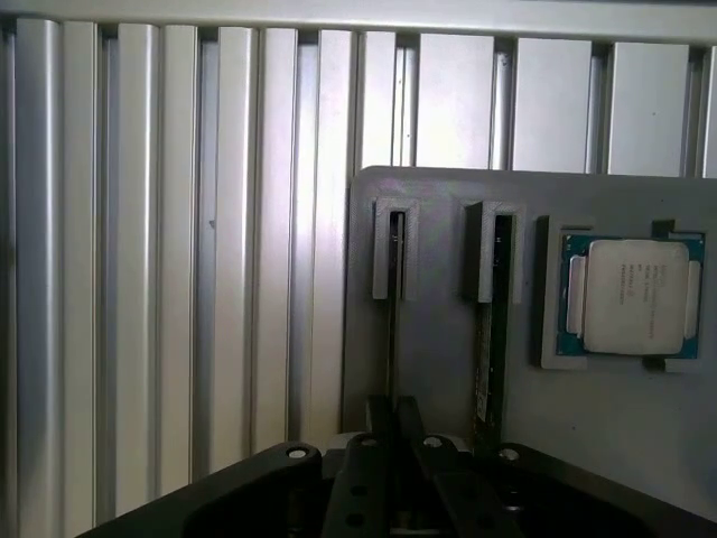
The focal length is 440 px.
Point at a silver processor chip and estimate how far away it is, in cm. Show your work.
Pixel: (635, 283)
Edge pixels: (632, 355), (639, 240)
Size in the image = sqrt((639 - 632)**2 + (355 - 240)**2) = 115 px
Real size ~ 4.2 cm
Depth = focal length * real size / size in the image = 440 * 4.2 / 115 = 16.1 cm
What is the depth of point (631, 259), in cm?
15.9
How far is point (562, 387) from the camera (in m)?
0.175
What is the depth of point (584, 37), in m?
0.177
